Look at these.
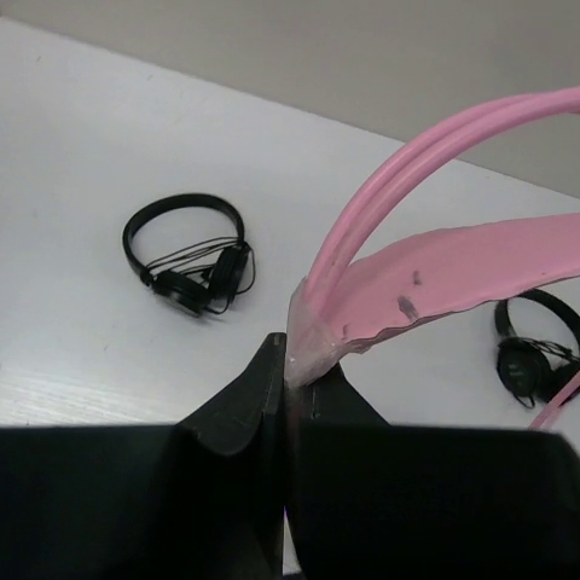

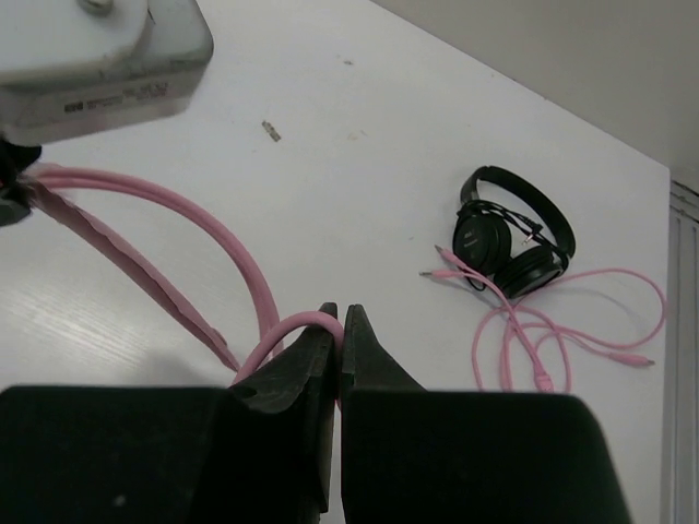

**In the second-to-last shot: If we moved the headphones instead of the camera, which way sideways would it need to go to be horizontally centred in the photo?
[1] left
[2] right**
[2]

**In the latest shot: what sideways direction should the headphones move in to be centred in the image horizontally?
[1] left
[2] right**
[1]

